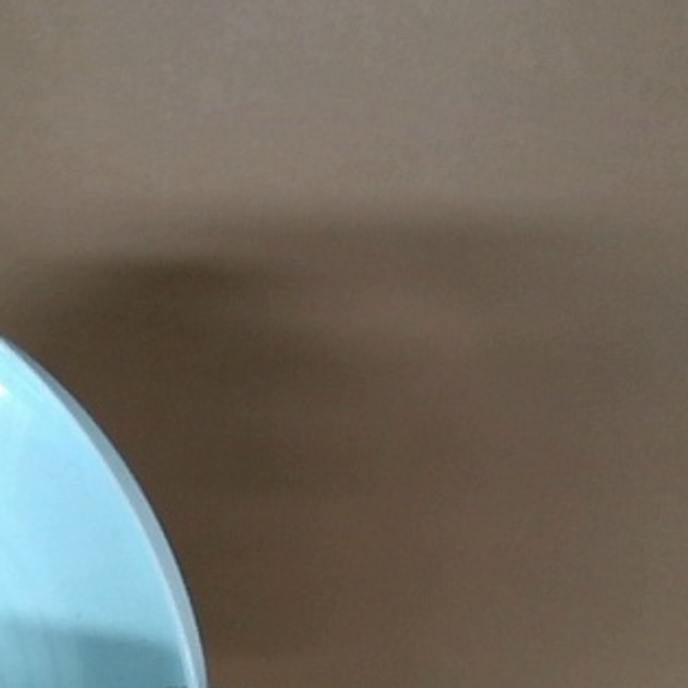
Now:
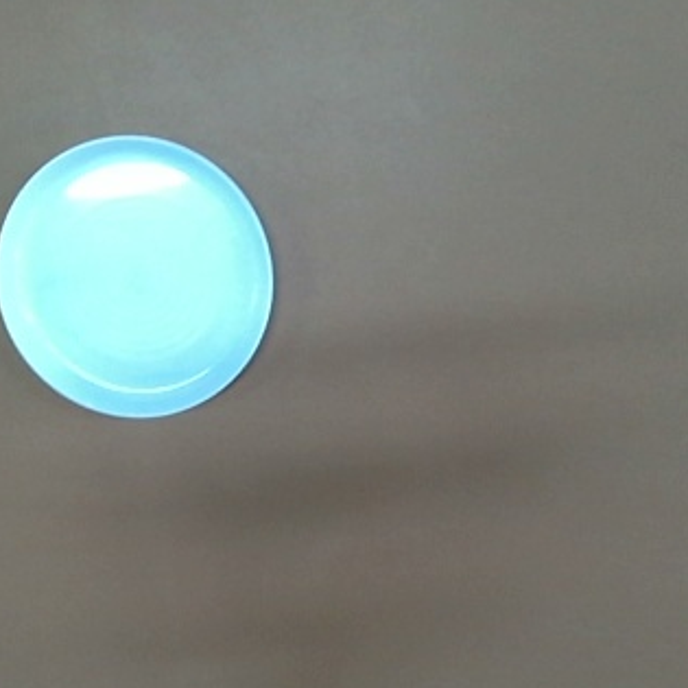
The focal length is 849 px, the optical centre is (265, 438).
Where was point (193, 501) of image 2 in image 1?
hidden
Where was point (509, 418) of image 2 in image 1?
[608, 528]
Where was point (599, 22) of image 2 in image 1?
out of view
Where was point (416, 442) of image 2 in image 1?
[469, 541]
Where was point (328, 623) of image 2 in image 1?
out of view
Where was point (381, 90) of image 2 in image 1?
[520, 15]
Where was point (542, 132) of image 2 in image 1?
out of view
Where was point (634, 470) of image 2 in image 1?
out of view
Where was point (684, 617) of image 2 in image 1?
out of view
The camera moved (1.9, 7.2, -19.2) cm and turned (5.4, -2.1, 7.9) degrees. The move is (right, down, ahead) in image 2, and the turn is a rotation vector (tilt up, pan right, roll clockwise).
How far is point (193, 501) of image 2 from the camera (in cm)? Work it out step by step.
Match in image 1: hidden, so can't triangulate
Depth ~ 62.2 cm
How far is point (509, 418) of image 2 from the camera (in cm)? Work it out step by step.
Match in image 1: (608, 528)
Lens distortion: small
Without the rotation = (608, 528) rotated by (-5.4, 2.1, -7.9) degrees = (664, 560)
Disparity in x = 664 - 509 = 155 px
Pixels from centre = 664 - 265 = 399 px
Depth = (focal length * move right - pixels from centre * move ahead) / disparity = (849 * 1.9 - 399 * (-19.2)) / 155 = (1613.1 - (-7660.8)) / 155 = 9273.9 / 155 = 59.8 cm
